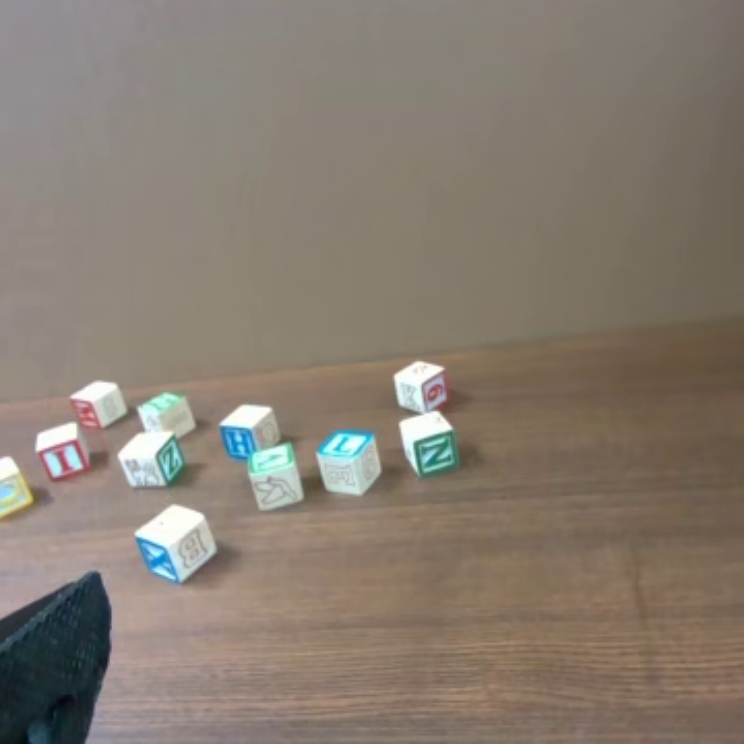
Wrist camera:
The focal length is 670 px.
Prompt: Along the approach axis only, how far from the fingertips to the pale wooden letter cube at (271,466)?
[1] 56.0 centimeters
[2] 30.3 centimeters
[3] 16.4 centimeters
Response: 2

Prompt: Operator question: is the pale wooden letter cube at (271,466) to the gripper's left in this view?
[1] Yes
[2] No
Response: 1

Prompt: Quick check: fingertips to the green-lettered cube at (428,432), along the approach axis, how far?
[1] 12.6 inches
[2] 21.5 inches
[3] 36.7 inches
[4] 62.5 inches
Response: 1

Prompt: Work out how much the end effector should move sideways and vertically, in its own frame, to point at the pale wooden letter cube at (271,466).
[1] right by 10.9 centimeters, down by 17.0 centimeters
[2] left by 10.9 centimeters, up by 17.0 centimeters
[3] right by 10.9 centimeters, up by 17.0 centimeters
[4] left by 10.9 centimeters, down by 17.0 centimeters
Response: 4

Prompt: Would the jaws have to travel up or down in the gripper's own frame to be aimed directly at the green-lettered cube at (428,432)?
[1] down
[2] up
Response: 1

